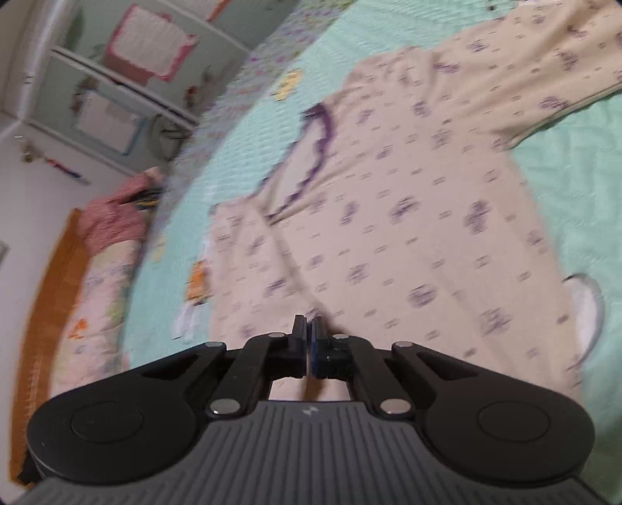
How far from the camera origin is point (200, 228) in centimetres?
48.9

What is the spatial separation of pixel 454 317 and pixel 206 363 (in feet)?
0.337

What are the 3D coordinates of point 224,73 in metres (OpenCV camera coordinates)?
(-0.633, -1.299, 1.729)

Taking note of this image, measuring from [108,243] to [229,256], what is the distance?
3.631ft

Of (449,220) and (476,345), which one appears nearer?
(476,345)

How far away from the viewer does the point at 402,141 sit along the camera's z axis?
182 mm

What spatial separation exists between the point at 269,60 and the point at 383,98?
0.663 metres

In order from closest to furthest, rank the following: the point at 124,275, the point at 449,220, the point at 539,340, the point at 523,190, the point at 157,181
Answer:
the point at 539,340 < the point at 523,190 < the point at 449,220 < the point at 124,275 < the point at 157,181

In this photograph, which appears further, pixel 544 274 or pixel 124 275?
pixel 124 275

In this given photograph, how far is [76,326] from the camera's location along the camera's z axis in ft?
2.521

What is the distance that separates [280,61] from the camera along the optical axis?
589 mm

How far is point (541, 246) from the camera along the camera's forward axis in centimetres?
9.8

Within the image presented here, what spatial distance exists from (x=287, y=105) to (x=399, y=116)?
0.271 m

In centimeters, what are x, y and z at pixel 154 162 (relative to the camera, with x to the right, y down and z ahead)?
(-135.9, -78.2, 214.5)

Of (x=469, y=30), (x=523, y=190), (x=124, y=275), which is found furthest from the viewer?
(x=124, y=275)

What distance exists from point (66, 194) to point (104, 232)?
3.539 feet

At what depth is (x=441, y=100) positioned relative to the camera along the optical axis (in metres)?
0.166

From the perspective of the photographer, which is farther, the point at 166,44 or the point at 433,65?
the point at 166,44

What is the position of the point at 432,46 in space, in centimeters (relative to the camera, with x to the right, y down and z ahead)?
(11.0, -19.0, 19.9)

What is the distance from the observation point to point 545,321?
8.7 cm

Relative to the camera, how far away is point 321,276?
0.624 feet

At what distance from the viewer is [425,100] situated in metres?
0.177

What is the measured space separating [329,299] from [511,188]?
123 mm
